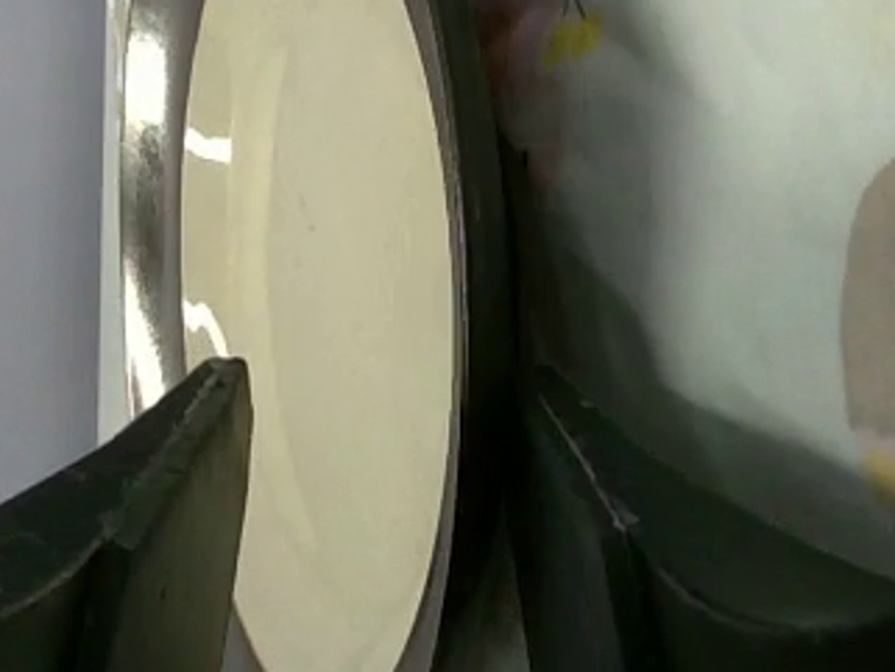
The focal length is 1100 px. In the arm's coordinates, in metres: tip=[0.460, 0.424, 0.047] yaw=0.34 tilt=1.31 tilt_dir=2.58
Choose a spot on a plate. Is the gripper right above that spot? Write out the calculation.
Plate: at (313, 260)
Spot straight below the gripper: (560, 369)
Offset right in the image ≈ -0.086 m
Offset up in the image ≈ 0.015 m
Image right, in the arm's axes = (cos(yaw), sin(yaw)) = (cos(0.34), sin(0.34)) = (0.943, 0.333)
Image up, in the arm's axes = (-sin(yaw), cos(yaw)) = (-0.333, 0.943)
Move = offset right × image right + offset up × image up = -0.086 × (0.943, 0.333) + 0.015 × (-0.333, 0.943) = (-0.086, -0.014) m
New position = tip + move = (0.460, 0.424) + (-0.086, -0.014) = (0.374, 0.410) m
Length of the move = √((-0.086)² + (-0.014)²) = 0.087 m
Lined up (within 0.02 m)? 0.087 ≥ 0.02, so no
